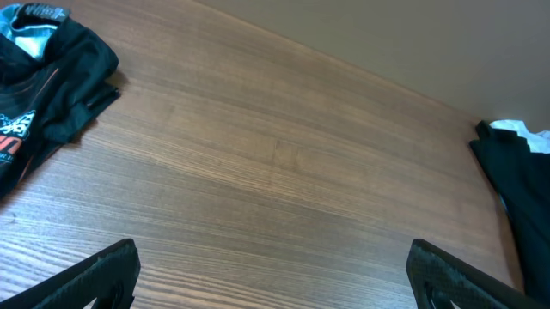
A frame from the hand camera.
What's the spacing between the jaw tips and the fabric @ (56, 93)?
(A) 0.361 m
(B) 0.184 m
A
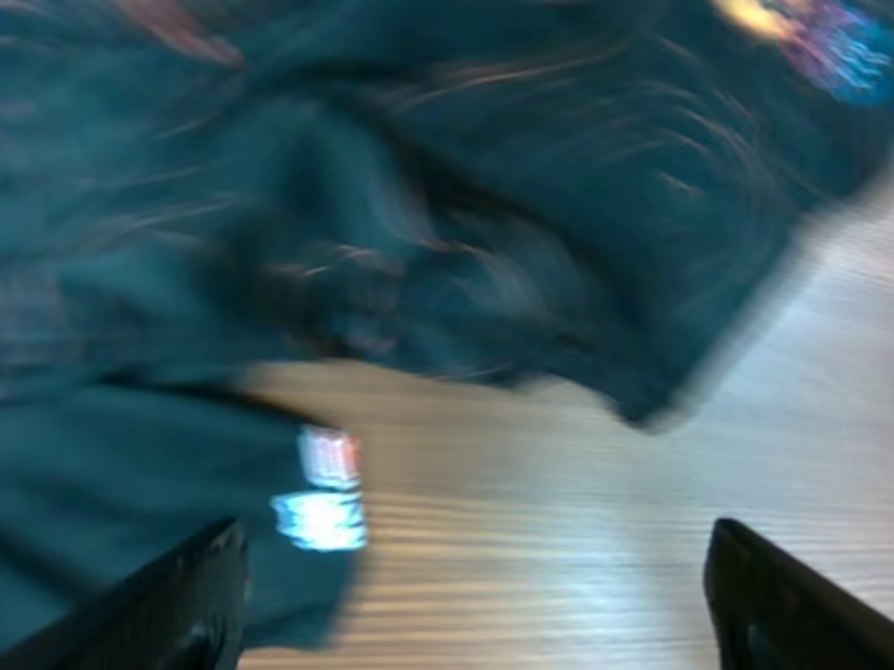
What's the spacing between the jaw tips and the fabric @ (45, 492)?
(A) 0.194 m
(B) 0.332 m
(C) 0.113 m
A
